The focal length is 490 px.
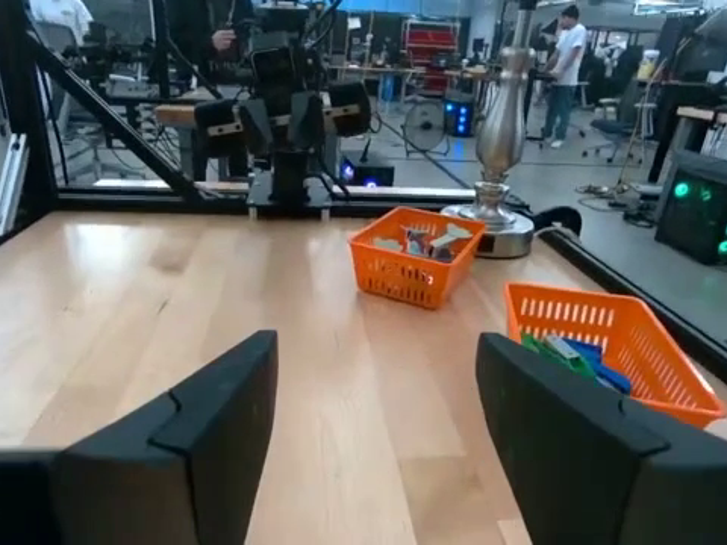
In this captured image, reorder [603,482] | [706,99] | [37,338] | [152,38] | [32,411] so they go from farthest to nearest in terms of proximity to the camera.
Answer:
[706,99] > [152,38] > [37,338] > [32,411] > [603,482]

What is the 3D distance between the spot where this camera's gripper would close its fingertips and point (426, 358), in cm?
31.5

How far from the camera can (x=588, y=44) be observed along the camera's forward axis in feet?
13.687

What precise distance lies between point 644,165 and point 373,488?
14.301ft

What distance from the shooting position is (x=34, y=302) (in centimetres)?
45.0

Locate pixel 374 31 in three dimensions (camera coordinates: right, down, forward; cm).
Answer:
(8.5, -192.3, 392.4)

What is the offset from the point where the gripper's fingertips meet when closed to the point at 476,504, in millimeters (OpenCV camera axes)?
(59, 112, 170)

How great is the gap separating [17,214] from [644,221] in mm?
3789

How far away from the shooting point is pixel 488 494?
0.943 feet

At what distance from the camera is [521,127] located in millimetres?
617

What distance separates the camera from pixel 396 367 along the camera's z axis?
0.402 meters

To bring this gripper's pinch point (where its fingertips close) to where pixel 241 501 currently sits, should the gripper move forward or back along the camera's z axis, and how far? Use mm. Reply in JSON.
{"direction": "back", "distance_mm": 30}

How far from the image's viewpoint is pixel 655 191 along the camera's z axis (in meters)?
3.504

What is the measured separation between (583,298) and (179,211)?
21.83 inches

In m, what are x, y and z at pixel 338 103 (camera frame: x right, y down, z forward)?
(-0.029, -0.190, 0.554)

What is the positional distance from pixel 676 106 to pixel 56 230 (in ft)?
12.603

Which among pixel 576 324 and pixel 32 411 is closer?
pixel 32 411

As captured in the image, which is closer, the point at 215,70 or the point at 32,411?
the point at 32,411

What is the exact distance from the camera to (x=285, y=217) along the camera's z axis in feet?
2.390

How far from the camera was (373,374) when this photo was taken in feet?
1.273

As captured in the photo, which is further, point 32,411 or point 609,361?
point 609,361

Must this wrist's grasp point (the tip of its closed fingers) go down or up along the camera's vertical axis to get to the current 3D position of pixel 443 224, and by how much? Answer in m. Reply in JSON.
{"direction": "up", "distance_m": 0.076}

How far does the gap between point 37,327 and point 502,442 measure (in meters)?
0.444

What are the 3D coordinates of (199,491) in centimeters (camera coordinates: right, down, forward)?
(-2.1, 2.8, 6.2)

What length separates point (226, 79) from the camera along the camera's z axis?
204.7 cm

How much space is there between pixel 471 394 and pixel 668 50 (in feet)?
13.051

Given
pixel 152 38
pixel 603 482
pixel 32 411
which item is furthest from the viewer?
pixel 152 38
